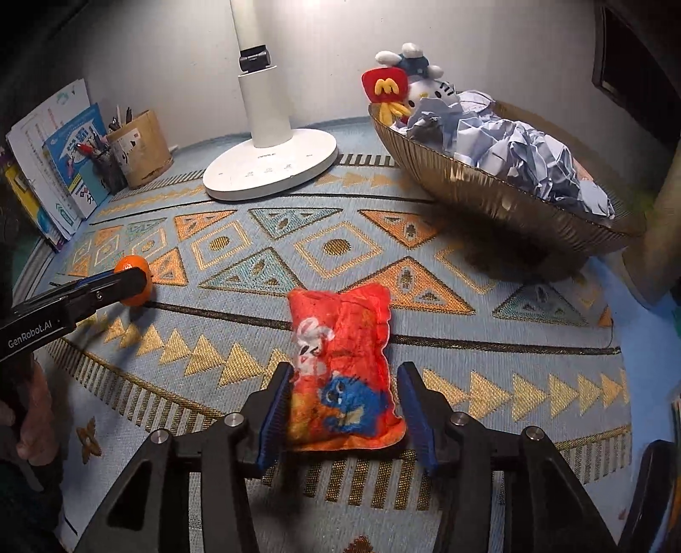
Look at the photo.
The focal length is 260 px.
Query: Could you tell me how far apart the red snack pouch at (343, 374) and the red plush toy at (388, 92) really are?
Result: 21.4 centimeters
Query: Work out how far the spot at pixel (399, 289) is from the golden basket at (490, 187).
Result: 8.1 centimeters
Query: The red plush toy at (388, 92) and the red snack pouch at (343, 374): which is further from the camera?
Result: the red plush toy
Query: Is the gap between the camera and the golden basket at (490, 187) smaller than 5 centimeters?
Result: no
Query: Work out how far the spot at pixel (399, 289) is from the camera's viewpoint.
Result: 15.9 centimeters
Query: Estimate the distance that separates the spot at pixel (228, 100) and the spot at pixel (480, 386).
Result: 45.2 centimeters
Query: How far into the scene is the spot at pixel (480, 386), counting from the camera?
Result: 12.1 centimeters
Query: Work out how far the spot at pixel (132, 303) is from the camera's viewpoint.
Result: 14.9 centimeters
